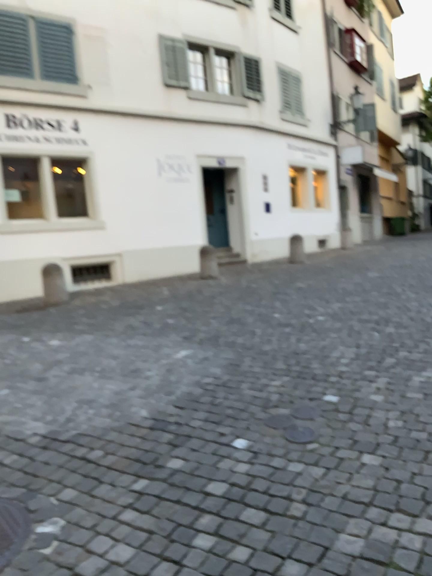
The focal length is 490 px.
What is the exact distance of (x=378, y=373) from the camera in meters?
3.45

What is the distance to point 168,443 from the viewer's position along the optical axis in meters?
2.76

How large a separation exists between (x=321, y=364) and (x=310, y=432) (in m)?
1.06

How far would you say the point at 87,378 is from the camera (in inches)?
154

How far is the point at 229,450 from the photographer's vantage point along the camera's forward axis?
262 centimetres

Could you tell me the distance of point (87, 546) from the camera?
2.00 m

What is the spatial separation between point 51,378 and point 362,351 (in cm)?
254

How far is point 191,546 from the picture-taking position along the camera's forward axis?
1940mm

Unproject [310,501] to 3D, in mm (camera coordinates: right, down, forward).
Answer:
(416, 958, 2117)

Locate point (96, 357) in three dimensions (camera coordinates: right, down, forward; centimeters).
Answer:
(-107, 69, 441)

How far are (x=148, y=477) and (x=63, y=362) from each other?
2.19 metres

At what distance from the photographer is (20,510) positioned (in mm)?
2305

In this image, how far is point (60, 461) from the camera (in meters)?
2.70

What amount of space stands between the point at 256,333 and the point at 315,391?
151 centimetres

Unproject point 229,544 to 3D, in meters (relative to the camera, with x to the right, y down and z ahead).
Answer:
(0.06, 1.04, 1.93)

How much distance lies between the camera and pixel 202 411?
3115mm

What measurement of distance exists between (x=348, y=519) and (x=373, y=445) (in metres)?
0.61
